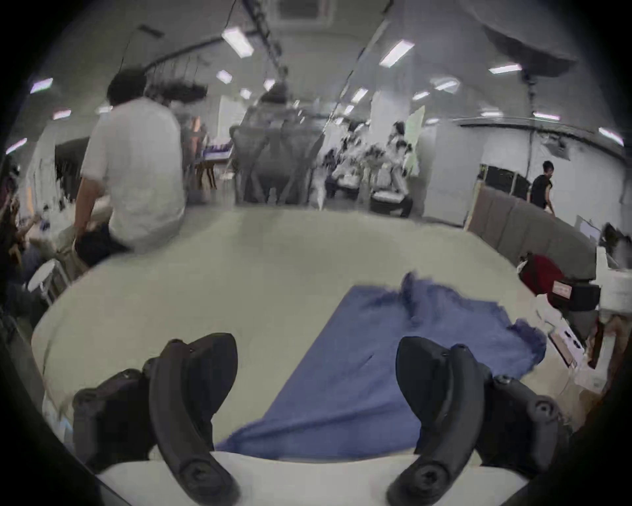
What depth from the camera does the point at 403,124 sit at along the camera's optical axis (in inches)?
89.79

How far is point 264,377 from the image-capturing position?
255 millimetres

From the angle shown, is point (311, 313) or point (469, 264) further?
point (469, 264)

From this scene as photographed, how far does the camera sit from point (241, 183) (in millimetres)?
1042

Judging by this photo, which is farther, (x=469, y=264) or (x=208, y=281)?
(x=469, y=264)

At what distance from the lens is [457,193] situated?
101.48 inches

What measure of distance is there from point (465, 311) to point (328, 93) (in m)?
8.220

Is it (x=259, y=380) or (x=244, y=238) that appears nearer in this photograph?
(x=259, y=380)

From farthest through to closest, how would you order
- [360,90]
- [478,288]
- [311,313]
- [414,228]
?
[360,90] → [414,228] → [478,288] → [311,313]

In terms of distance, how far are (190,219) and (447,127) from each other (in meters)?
3.550

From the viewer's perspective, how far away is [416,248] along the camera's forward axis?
2.376 ft

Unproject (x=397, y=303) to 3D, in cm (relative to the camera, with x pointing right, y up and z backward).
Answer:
(19.2, -11.7, -40.5)

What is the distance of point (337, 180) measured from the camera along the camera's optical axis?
3.513 metres

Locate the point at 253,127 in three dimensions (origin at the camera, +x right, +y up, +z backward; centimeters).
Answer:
(-32.6, 65.6, -79.8)

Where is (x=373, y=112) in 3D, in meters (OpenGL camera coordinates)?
(1.721, 4.286, -4.473)

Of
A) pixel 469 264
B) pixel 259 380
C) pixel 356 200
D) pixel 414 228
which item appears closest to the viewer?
pixel 259 380

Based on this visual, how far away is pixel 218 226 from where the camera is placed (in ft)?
2.495

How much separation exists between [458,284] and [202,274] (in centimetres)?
80.8

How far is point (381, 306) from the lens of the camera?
1.291 ft

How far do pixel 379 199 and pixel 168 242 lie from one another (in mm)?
2805

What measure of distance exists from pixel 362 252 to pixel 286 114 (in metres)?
0.800

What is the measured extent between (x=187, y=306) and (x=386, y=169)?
3315 mm

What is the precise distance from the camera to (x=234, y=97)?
479.5 cm
